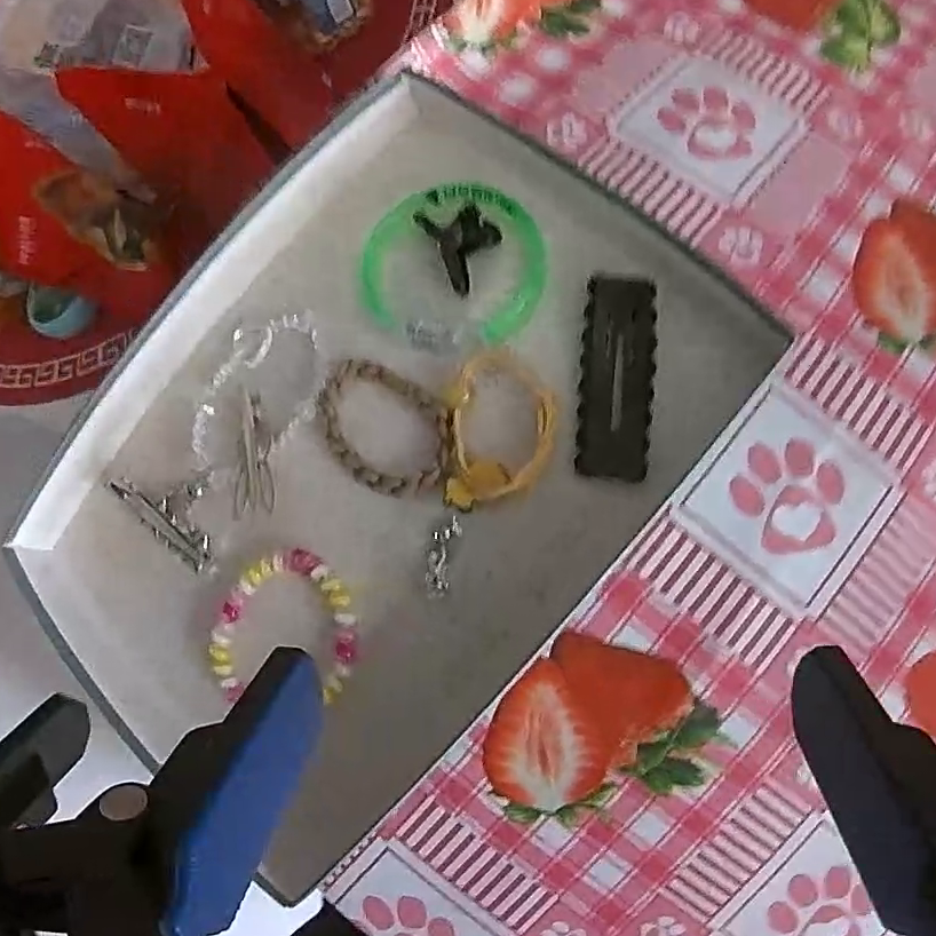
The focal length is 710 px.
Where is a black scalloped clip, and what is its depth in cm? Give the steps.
Position in the image: (620, 303)
Edges: (609, 477), (624, 277)
Apparent size = sqrt((624 - 609)**2 + (477 - 277)**2) = 201 px
Real size ~ 7.9 cm
Distance from the camera = focal length * real size / apparent size = 710 * 7.9 / 201 = 27.9 cm
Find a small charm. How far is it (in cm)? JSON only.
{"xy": [468, 231], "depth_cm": 27.3}
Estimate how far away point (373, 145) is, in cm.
29.5
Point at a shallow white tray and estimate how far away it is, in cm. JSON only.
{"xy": [125, 613], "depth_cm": 27.5}
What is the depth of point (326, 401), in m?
0.274
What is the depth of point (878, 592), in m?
0.257
